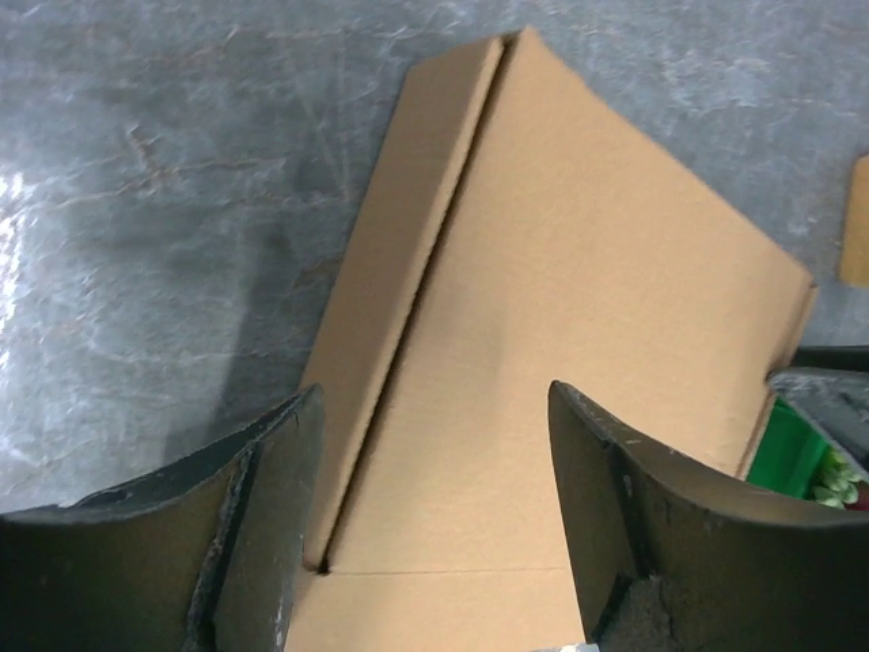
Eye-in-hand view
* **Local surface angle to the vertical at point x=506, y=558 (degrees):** 89
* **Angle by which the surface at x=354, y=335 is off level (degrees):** 89
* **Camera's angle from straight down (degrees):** 35
